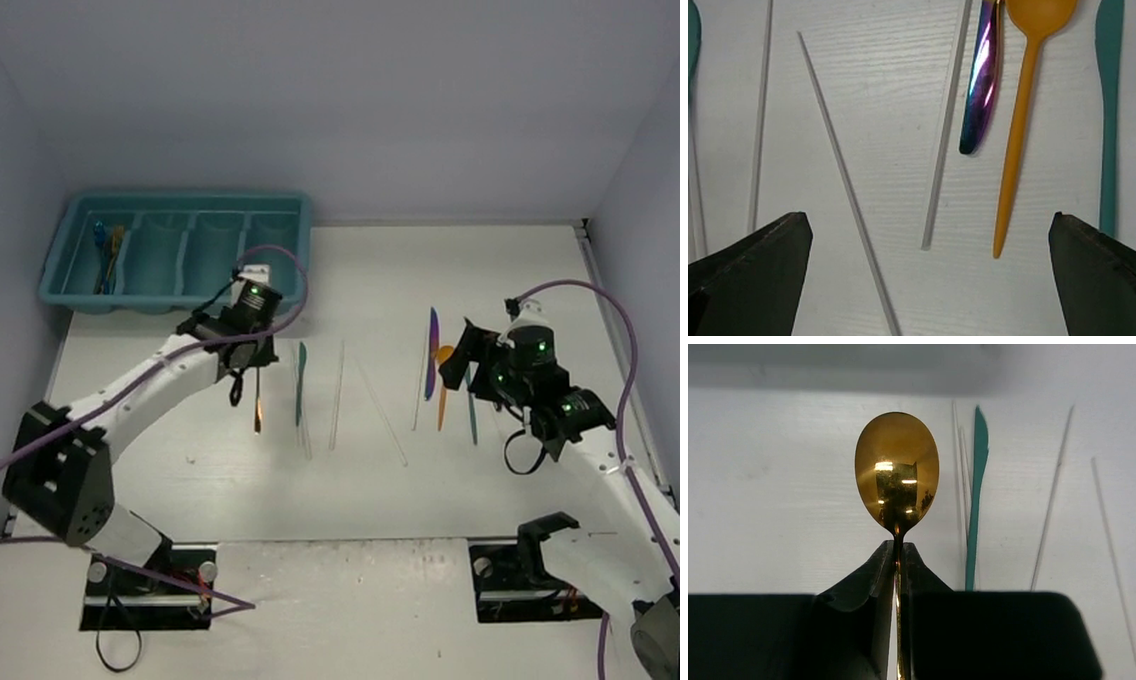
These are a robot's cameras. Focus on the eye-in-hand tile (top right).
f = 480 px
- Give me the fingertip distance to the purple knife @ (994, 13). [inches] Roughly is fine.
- 7 in
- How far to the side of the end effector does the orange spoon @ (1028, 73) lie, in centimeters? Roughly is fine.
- right 6 cm
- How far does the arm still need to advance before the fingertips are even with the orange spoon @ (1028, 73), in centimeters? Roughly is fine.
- 13 cm
